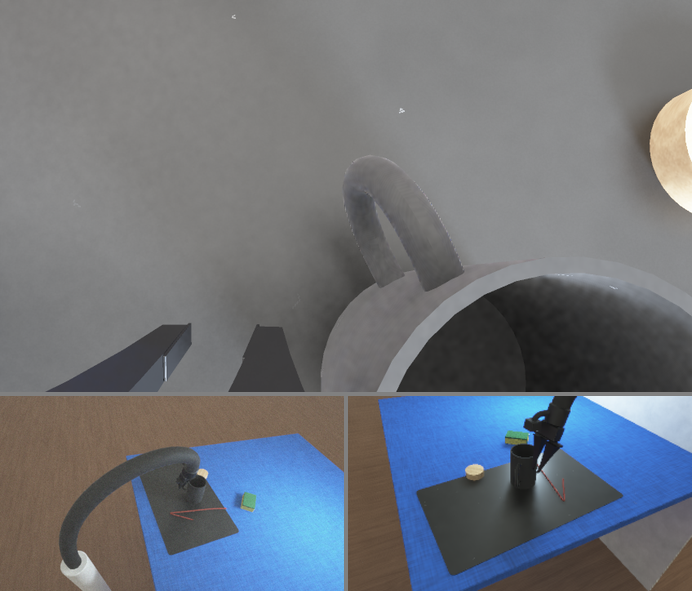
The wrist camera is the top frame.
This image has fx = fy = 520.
From the viewpoint of this photo, the mug at pixel column 504, row 327 is 20 centimeters away.
Measured from the camera, pixel column 496, row 387 is 20 centimeters away.
The Euclidean distance from the mug at pixel column 504, row 327 to pixel column 548, row 186 measures 6 centimeters.
In this image, the depth of pixel column 548, row 186 is roughly 22 centimeters.
The photo places pixel column 45, row 177 at a depth of 20 centimeters.
Pixel column 506, row 62 sits 22 centimeters from the camera.
The Euclidean distance from pixel column 231, row 232 to pixel column 496, row 387 measures 12 centimeters.
